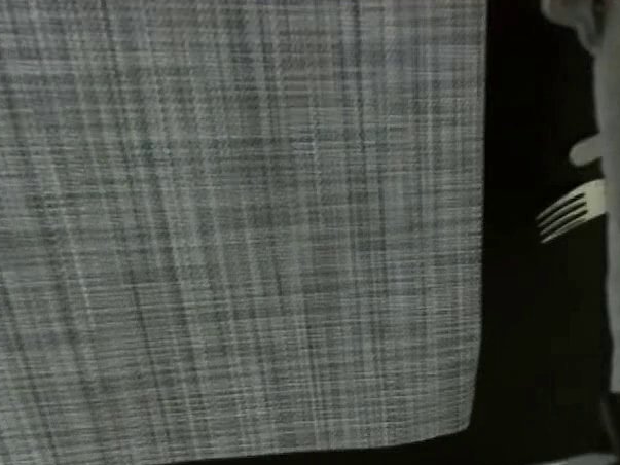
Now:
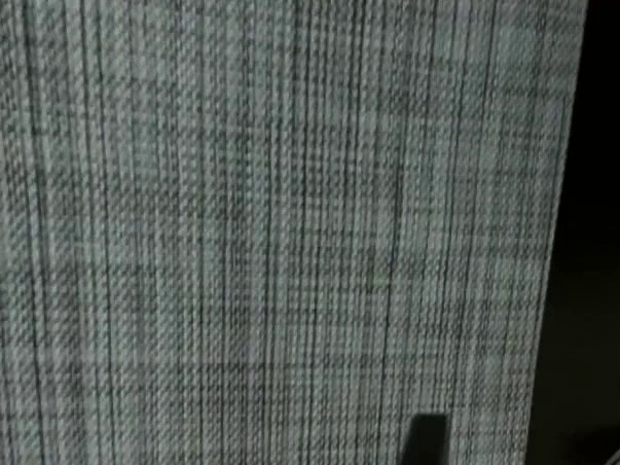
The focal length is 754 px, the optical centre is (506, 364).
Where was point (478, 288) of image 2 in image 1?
[426, 73]
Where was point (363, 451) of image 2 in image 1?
[355, 205]
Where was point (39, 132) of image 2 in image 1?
out of view
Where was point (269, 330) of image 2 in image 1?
[273, 114]
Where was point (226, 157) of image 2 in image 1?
out of view
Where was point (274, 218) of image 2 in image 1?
[264, 26]
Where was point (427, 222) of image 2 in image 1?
[378, 21]
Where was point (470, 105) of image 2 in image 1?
out of view
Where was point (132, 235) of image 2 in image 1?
[168, 46]
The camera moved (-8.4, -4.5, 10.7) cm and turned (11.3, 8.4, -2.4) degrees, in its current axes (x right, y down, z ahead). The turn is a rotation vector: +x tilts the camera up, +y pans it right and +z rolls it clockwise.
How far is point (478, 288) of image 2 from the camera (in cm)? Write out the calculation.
In image 1: (426, 73)
Lens distortion: small
Corrected for the turn = (426, 73) rotated by (-11.3, -8.4, 2.4) degrees = (328, 224)
Disparity in x = 328 − 478 = -150 px
Pixels from centre = 328 − 506 = -178 px
Depth = (focal length × move right − pixels from centre × move ahead) ÷ disparity = (754 × (-8.4) − (-178) × 10.7) ÷ (-150) = (-6333.6 − (-1904.6)) ÷ (-150) = -4429 ÷ (-150) = 29.5 cm
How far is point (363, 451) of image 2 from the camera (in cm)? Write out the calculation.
In image 1: (355, 205)
Lens distortion: small
Corrected for the turn = (355, 205) rotated by (-11.3, -8.4, 2.4) degrees = (244, 344)
Disparity in x = 244 − 363 = -119 px
Pixels from centre = 244 − 506 = -262 px
Depth = (focal length × move right − pixels from centre × move ahead) ÷ disparity = (754 × (-8.4) − (-262) × 10.7) ÷ (-119) = (-6333.6 − (-2803.4)) ÷ (-119) = -3530.2 ÷ (-119) = 29.7 cm
